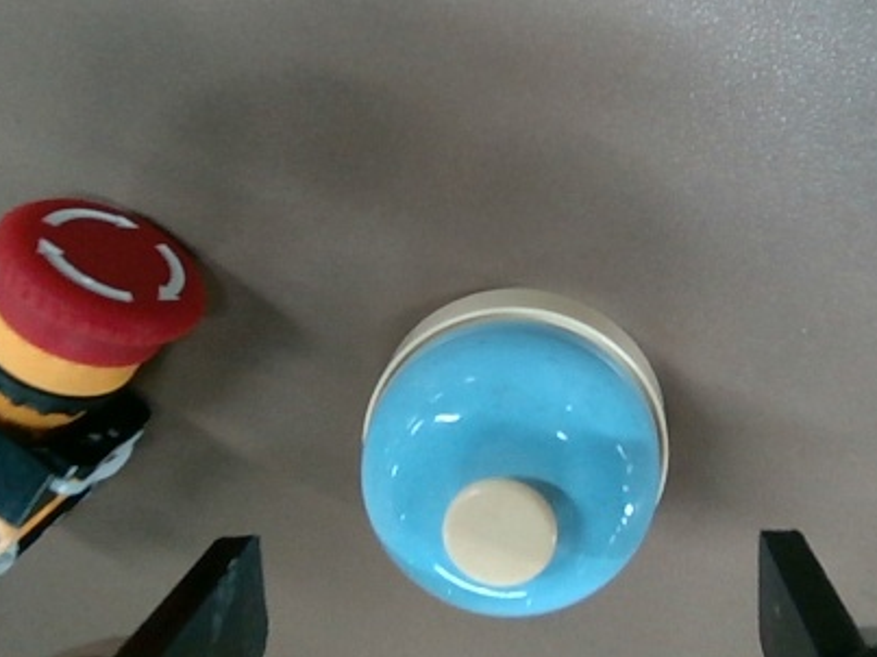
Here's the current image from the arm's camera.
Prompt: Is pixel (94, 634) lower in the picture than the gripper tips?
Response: Yes.

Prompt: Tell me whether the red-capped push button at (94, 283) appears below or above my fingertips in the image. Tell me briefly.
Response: In the image, the red-capped push button at (94, 283) is above the fingertips.

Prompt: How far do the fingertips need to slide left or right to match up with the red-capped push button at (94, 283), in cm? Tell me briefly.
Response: Just about 7.3 centimetres to the left.

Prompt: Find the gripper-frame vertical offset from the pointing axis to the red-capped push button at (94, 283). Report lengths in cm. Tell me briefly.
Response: Should be 5.4 centimetres up.

